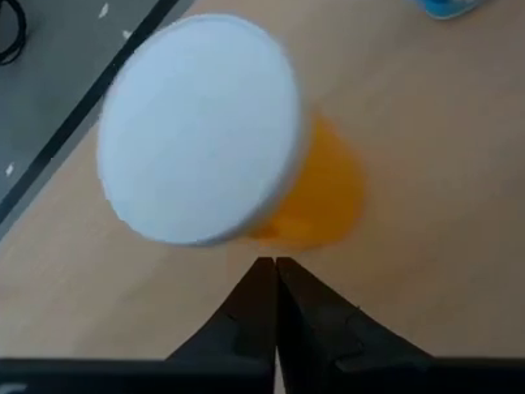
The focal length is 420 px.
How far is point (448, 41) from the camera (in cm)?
11.6
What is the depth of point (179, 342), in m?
0.145
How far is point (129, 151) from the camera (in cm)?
7.8
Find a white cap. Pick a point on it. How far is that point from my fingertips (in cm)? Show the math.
Where the fingertips would meet: pixel (280, 283), depth ≈ 11.0 cm
White cap: pixel (211, 135), depth ≈ 7.1 cm
Forward = object depth − fingertip depth = 7.1 − 11.0 = -3.9 cm
Right of the fingertips ≈ -1.5 cm
Down from the fingertips ≈ -3.2 cm
Straight-line distance = √(forward² + right² + down²) = √((-3.9)² + (-1.5)² + (-3.2)²) = 5.3 cm
